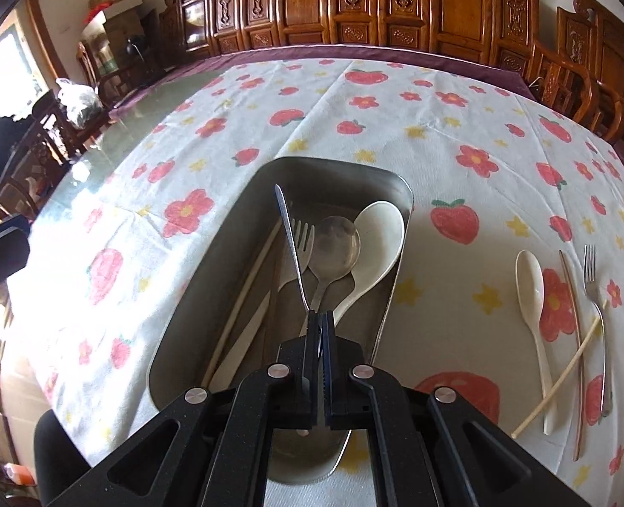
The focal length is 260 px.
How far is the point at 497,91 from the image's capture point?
0.356 metres

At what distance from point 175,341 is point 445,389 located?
0.506ft

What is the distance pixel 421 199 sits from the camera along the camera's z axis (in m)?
0.233

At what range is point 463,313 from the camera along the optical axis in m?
0.173

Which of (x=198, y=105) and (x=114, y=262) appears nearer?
(x=114, y=262)

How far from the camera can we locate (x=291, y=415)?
0.066m

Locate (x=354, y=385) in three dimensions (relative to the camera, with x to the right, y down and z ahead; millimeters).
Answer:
(13, 42, 76)

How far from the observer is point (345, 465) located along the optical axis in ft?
0.430

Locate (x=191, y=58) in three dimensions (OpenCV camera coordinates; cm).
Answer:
(-76.8, -122.4, 117.5)

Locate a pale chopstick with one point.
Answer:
(563, 375)

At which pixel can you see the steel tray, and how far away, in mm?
(406, 189), 172 mm

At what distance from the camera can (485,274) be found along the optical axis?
0.185m

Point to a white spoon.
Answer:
[381, 232]

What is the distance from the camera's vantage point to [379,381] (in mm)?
73

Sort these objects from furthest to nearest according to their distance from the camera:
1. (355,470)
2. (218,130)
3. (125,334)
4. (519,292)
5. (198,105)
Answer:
(198,105) → (218,130) → (125,334) → (519,292) → (355,470)

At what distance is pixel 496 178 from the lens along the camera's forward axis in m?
0.236

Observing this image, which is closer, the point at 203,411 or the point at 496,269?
the point at 203,411

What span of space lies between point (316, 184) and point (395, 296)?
114 mm

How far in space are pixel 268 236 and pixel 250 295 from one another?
55 mm

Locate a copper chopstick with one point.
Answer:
[574, 308]

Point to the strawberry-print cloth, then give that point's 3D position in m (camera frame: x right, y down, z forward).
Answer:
(449, 95), at (0.231, -0.269, 0.342)

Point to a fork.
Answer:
(593, 283)
